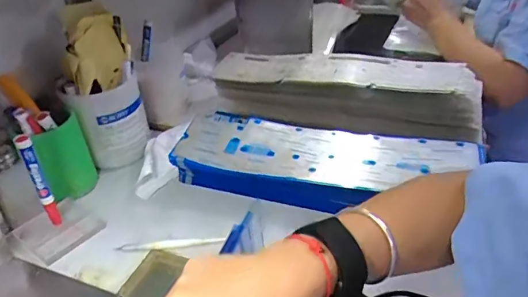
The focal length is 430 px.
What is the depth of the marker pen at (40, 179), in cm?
53.0
